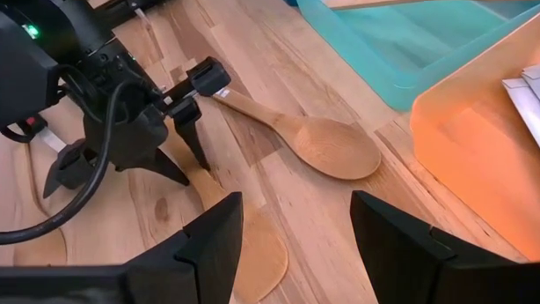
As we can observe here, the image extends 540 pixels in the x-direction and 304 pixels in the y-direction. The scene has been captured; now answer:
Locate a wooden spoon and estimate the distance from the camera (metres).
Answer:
[313, 139], 0.301 metres

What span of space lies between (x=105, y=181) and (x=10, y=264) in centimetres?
13.6

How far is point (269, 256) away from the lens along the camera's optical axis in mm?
259

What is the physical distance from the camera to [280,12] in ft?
1.45

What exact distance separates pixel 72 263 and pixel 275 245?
0.23 metres

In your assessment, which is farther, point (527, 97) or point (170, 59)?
point (170, 59)

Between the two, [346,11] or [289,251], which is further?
[346,11]

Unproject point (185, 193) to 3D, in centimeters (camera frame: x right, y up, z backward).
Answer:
(-9.5, -4.6, -32.0)

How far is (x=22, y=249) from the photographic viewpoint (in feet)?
1.10

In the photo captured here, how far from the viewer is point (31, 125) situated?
0.43 meters

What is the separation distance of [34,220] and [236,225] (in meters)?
0.39

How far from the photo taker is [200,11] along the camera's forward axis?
51.0 centimetres

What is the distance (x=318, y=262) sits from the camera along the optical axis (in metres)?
0.24

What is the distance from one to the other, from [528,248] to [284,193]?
0.639 ft

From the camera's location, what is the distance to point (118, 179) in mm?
359

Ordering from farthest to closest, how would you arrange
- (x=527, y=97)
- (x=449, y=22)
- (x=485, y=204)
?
1. (x=449, y=22)
2. (x=527, y=97)
3. (x=485, y=204)

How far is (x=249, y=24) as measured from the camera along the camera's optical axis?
450 millimetres

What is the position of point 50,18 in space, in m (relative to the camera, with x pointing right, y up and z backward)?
(-0.144, 0.087, -0.188)
